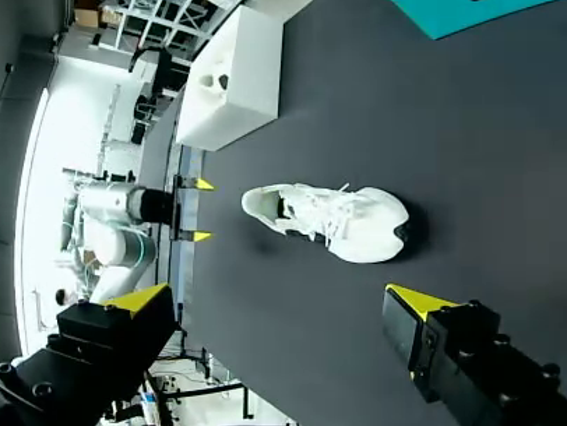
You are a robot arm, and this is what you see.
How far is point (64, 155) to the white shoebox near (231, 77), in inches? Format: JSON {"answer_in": 177.3}
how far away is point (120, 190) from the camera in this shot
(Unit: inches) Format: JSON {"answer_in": 22.9}
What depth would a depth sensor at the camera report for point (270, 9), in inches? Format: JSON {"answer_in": 96.7}
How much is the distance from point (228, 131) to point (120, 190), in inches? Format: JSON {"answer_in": 13.2}
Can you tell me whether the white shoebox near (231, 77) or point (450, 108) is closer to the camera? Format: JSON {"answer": "point (450, 108)"}
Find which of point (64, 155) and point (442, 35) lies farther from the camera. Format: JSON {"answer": "point (64, 155)"}
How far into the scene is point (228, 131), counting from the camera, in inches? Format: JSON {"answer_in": 30.4}
